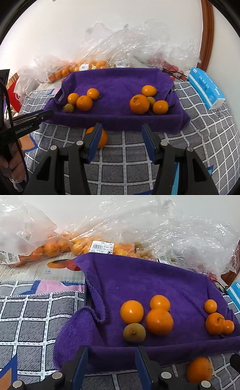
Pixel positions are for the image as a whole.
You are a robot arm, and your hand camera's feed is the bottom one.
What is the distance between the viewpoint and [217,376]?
0.15m

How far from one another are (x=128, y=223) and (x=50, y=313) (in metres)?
0.28

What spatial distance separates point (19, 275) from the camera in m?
0.22

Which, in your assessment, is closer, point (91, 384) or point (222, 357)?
point (91, 384)

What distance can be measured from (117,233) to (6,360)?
1.108ft

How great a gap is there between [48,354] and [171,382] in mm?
132

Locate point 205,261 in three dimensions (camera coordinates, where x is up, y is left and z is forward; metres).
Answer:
(0.097, -0.239, 0.327)

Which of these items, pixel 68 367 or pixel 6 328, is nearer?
pixel 68 367

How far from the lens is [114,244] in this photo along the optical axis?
1.041 ft

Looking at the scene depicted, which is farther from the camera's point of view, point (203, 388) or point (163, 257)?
point (163, 257)

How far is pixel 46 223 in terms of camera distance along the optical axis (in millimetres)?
231

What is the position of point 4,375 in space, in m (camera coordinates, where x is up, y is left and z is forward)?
(-0.087, 0.131, 0.091)

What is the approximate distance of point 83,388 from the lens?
11.4 centimetres

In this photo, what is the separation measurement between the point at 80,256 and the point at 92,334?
17.1 cm

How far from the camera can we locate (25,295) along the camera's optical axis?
0.19 meters

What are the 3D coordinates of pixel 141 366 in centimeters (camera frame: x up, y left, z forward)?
(-5.2, -1.6, 8.7)

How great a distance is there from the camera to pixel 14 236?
0.535 ft

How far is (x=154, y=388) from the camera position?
0.207ft

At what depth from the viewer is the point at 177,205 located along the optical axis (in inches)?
13.89

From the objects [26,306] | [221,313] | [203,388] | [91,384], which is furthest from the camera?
[221,313]

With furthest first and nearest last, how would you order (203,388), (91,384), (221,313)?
(221,313)
(91,384)
(203,388)

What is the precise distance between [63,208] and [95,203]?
88 mm

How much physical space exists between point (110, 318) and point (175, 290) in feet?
0.58
